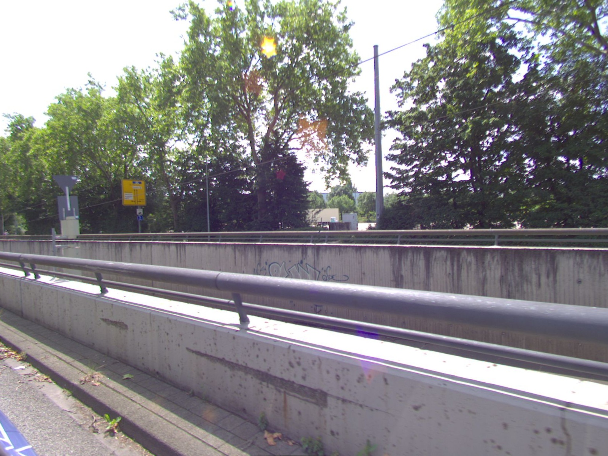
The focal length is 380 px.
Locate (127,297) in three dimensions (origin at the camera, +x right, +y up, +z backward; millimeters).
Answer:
(-9465, -3629, -20114)

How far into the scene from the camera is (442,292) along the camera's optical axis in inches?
378

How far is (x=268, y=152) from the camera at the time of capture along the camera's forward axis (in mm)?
27372

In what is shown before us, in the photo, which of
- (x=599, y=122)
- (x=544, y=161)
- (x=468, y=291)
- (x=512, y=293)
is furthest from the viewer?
(x=544, y=161)

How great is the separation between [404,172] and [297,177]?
1076cm

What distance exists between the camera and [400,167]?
23470 mm

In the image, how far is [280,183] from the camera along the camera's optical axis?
1097 inches

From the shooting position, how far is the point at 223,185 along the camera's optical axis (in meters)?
30.8

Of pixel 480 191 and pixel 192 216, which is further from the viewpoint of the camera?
pixel 192 216

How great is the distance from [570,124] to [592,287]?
12412 millimetres

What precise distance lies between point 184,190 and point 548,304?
31067 mm

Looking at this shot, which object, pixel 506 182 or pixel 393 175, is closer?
pixel 506 182

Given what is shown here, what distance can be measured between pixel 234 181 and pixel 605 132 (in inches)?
937

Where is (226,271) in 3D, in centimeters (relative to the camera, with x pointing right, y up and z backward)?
(-307, -168, -1487)

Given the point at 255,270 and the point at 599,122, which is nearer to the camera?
the point at 255,270

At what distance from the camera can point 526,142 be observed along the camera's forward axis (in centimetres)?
2112

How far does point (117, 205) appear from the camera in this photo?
43.4 m

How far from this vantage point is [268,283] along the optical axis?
1343cm

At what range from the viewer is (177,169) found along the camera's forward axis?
38.8 metres

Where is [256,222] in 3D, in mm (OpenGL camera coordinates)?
(-3650, 407, -28775)

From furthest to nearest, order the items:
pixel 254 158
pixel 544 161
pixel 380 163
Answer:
pixel 254 158
pixel 380 163
pixel 544 161

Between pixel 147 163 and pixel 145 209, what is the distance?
206 inches

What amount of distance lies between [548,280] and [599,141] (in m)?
11.2
